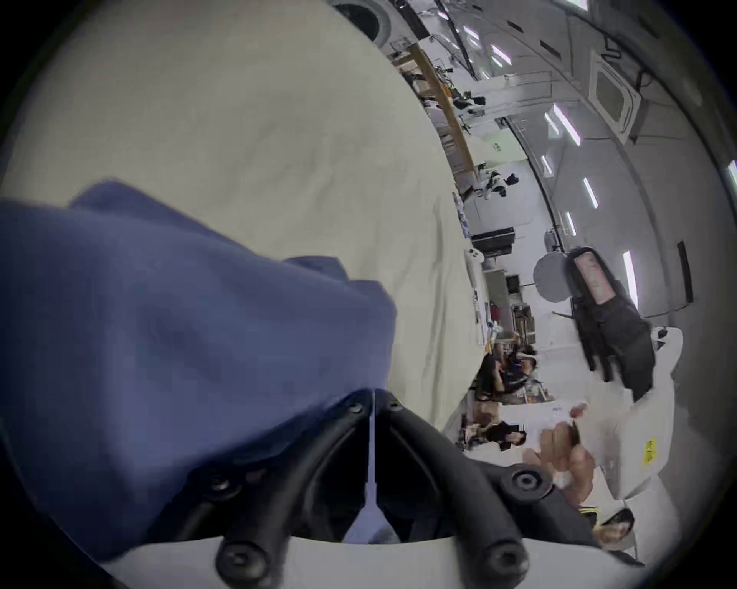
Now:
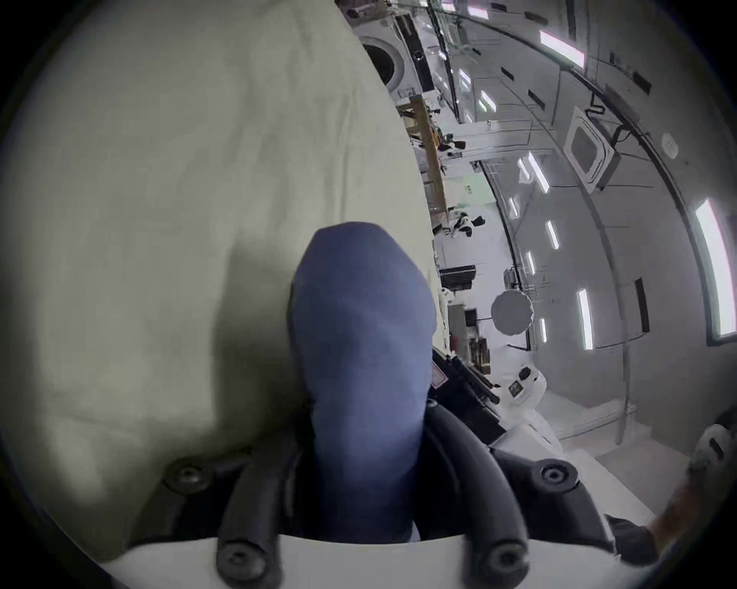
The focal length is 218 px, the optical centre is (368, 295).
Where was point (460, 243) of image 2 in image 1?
[495, 204]
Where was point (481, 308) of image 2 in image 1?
[523, 274]
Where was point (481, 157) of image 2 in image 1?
[504, 113]
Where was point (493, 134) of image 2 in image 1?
[513, 88]
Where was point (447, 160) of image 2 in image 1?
[470, 119]
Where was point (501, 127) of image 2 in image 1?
[520, 80]
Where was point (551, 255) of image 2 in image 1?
[591, 215]
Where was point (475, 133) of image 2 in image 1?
[493, 88]
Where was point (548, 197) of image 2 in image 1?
[581, 151]
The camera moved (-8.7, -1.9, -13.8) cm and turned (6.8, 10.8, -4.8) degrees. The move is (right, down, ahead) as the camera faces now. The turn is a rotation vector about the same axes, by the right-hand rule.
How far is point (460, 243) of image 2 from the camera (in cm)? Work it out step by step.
In image 1: (495, 204)
Lens distortion: too large to triangulate
Estimated depth ≈ 501.9 cm
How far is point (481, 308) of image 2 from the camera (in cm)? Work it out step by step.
In image 1: (523, 274)
Lens distortion: too large to triangulate
Estimated depth ≈ 535.3 cm
